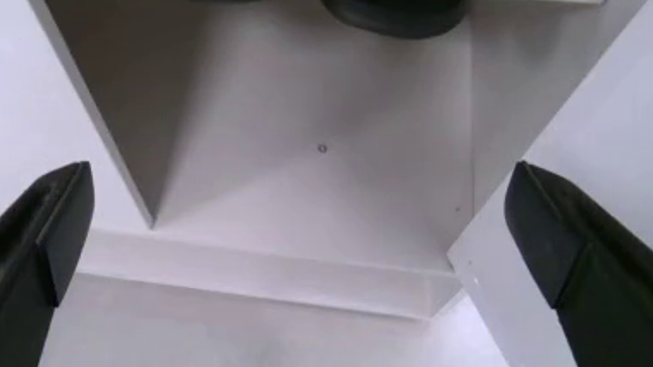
<question>Find the depth of the point at (215, 151).</question>
<answer>488 millimetres</answer>
<question>Measure the point at (294, 120) to the point at (317, 210), straight line.</question>
<answer>85 millimetres</answer>
<question>Estimate the distance between the camera and the point at (220, 119).</question>
<answer>499 millimetres</answer>
